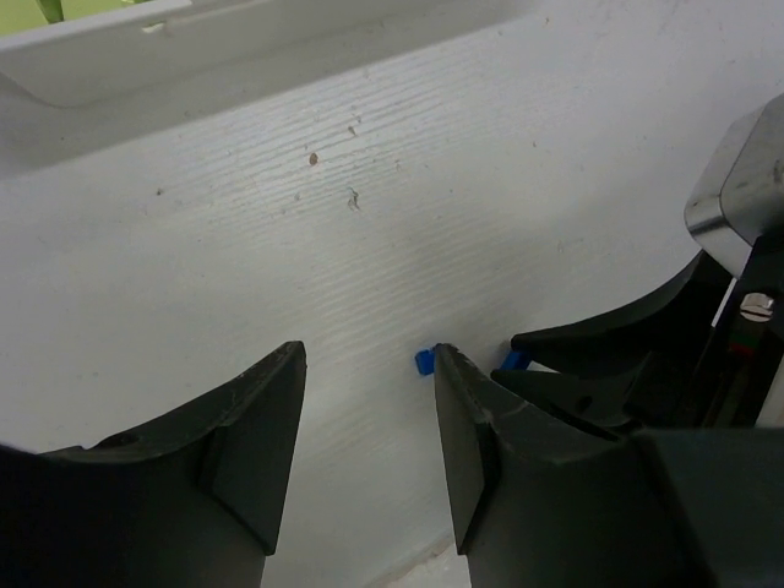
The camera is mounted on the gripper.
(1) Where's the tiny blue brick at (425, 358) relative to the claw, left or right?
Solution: right
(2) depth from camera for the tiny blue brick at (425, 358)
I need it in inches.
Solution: 9.4 inches
